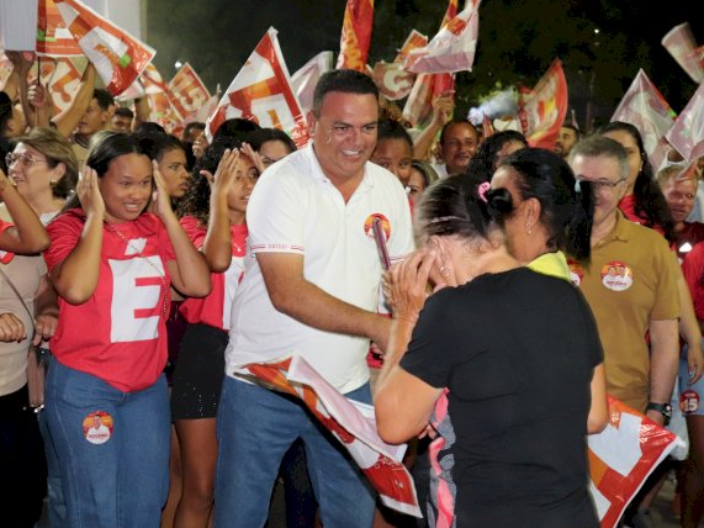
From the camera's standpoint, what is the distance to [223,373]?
5.94 m

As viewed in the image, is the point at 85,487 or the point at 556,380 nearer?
the point at 556,380

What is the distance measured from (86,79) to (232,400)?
525 centimetres

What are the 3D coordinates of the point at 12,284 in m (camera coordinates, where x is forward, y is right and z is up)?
(5.67, -1.69, -0.10)

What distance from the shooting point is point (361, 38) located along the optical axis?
905cm

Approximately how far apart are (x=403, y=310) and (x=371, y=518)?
201cm

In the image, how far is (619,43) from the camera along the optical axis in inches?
1175

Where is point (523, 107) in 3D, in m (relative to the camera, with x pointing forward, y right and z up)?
(12.16, 1.82, 1.65)

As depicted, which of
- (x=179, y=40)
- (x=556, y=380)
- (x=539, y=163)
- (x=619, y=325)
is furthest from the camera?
(x=179, y=40)

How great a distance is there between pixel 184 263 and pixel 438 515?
2.43m

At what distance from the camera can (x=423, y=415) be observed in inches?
133

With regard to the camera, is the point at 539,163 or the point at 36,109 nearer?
the point at 539,163

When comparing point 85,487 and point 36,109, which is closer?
point 85,487

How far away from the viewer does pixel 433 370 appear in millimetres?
3317

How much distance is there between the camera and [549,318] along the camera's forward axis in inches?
133

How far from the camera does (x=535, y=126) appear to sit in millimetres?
11186

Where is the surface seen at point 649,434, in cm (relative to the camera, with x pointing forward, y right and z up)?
(416, 108, -62)

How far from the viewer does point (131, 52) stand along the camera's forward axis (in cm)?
879

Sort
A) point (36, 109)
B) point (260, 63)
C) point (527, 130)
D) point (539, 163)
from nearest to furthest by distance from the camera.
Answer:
point (539, 163), point (260, 63), point (36, 109), point (527, 130)

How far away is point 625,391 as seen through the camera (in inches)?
234

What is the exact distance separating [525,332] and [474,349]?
166mm

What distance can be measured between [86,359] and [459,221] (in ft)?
7.51

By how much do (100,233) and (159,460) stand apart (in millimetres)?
1107
